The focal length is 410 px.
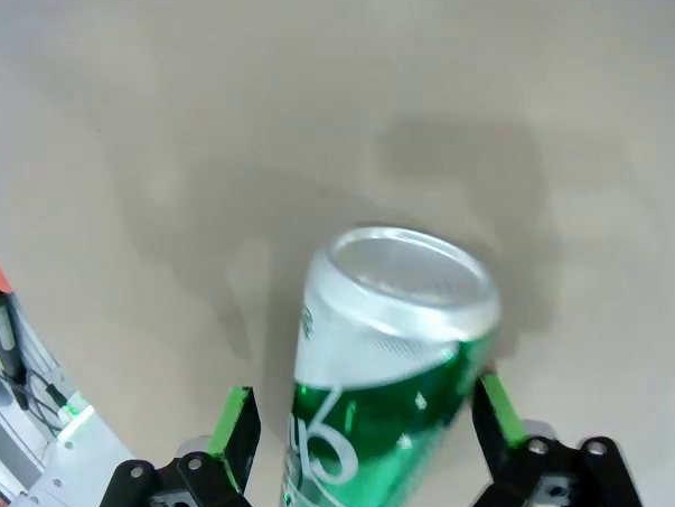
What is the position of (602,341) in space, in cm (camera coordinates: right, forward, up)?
(8.9, 11.4, -2.9)

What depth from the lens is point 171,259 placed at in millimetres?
147

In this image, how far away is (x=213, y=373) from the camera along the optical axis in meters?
0.16

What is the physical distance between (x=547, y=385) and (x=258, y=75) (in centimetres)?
14.1

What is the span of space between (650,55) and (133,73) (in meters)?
0.17

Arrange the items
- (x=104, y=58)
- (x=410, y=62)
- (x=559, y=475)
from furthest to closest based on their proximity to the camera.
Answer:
1. (x=104, y=58)
2. (x=410, y=62)
3. (x=559, y=475)

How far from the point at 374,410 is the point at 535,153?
83 millimetres

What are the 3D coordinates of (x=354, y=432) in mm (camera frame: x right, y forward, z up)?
(5, 107, -50)

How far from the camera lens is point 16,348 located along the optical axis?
1.281 ft

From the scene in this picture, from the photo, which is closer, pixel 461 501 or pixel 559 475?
pixel 559 475

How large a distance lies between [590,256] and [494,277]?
31 mm

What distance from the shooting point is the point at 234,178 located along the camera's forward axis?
12.8 cm

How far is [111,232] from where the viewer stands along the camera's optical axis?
5.96 inches

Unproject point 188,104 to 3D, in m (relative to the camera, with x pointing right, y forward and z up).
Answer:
(-0.049, 0.122, 0.049)

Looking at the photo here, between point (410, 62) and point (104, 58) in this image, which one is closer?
point (410, 62)

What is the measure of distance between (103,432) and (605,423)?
1.338 ft

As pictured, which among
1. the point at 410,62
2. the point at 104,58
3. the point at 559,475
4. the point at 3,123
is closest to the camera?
the point at 559,475

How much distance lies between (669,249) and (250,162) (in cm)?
13.8

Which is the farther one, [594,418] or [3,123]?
[3,123]

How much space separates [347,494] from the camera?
0.378 ft

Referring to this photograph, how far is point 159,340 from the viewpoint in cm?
16.6

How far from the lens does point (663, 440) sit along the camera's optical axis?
0.394 feet

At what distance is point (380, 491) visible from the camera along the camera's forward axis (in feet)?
0.38
